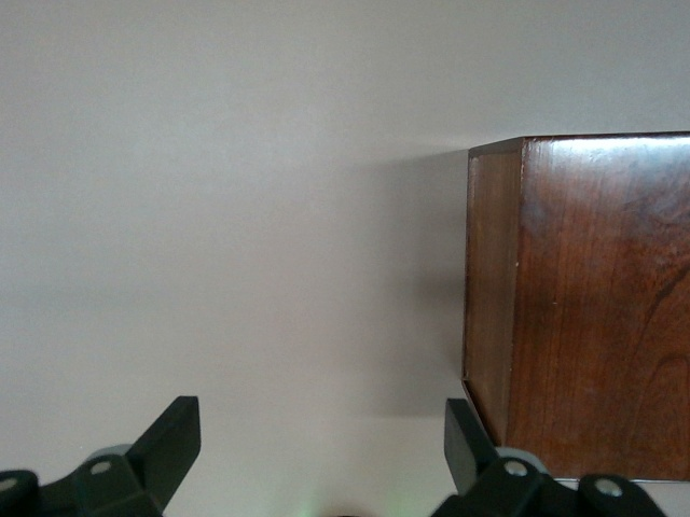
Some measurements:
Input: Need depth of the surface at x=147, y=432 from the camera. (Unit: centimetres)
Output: 12.3 centimeters.
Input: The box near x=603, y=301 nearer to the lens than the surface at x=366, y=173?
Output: Yes.
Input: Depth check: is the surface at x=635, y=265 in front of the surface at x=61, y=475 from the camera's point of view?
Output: Yes.
